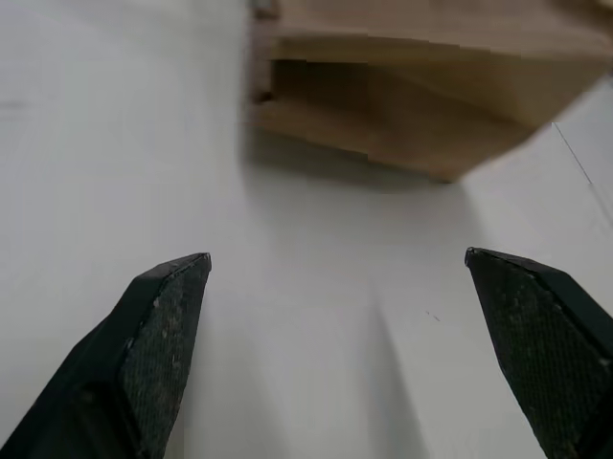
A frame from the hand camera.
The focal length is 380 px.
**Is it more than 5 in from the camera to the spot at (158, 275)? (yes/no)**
No

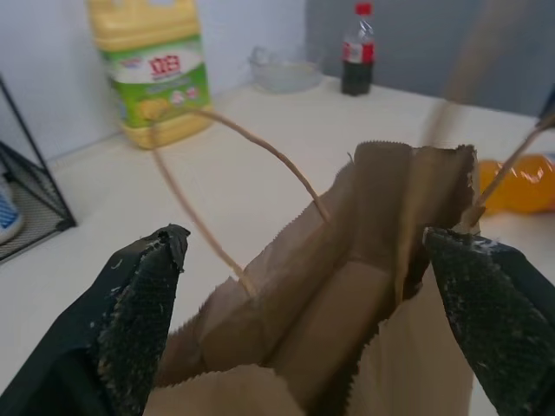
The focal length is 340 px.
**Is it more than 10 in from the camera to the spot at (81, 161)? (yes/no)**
Yes

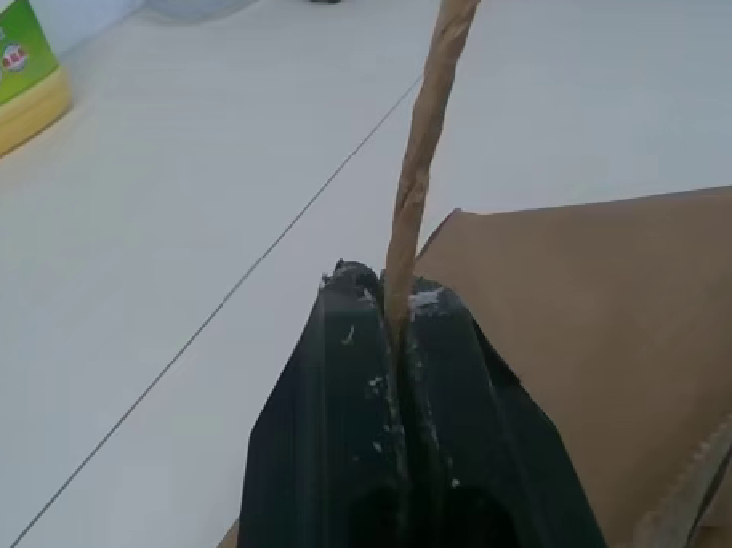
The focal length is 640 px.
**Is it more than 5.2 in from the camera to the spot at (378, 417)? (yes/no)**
No

